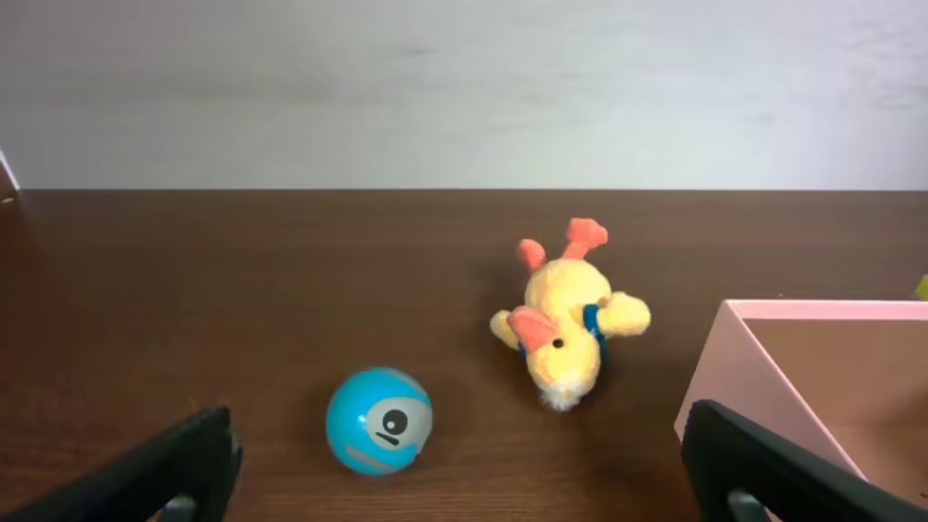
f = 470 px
[request] From the camera's perspective, should a hand pushing the yellow plush duck at (574, 313) sideways away from the gripper start on its right or left side?
[reply] left
[request] If this photo were mirrored horizontally, would the yellow plush duck at (574, 313) appear to the left or right of the blue ball at (379, 418)?
[reply] left
